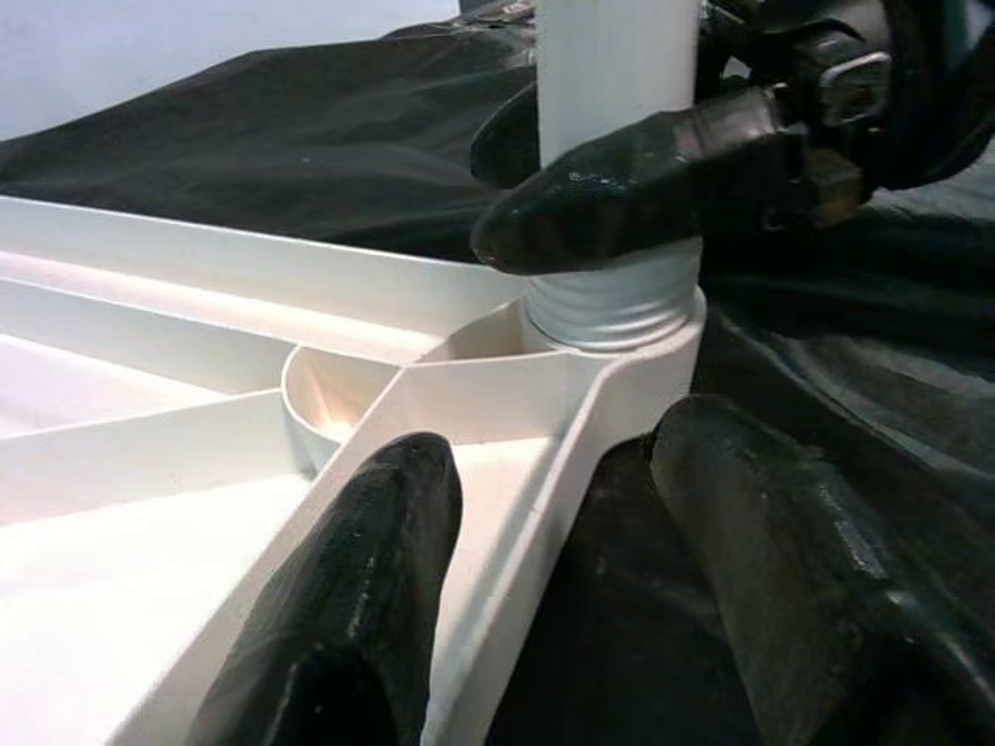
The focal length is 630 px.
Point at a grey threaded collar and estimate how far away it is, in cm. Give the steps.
Location: (611, 311)
Edges: (532, 325), (697, 285)
Apparent size = sqrt((697 - 532)^2 + (325 - 285)^2) = 170 px
Actual size ≈ 4.6 cm
Distance = focal length * actual size / apparent size = 630 * 4.6 / 170 = 17.0 cm
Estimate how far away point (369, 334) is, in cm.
22.4
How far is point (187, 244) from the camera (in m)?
0.244
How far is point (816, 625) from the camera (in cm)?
6.2
